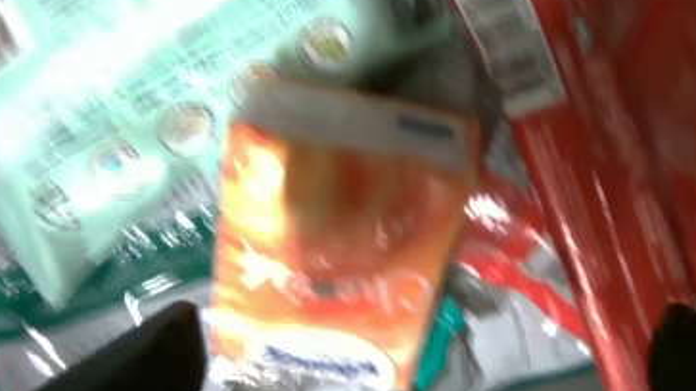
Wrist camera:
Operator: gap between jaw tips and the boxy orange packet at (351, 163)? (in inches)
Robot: Estimated at 1.6 inches.
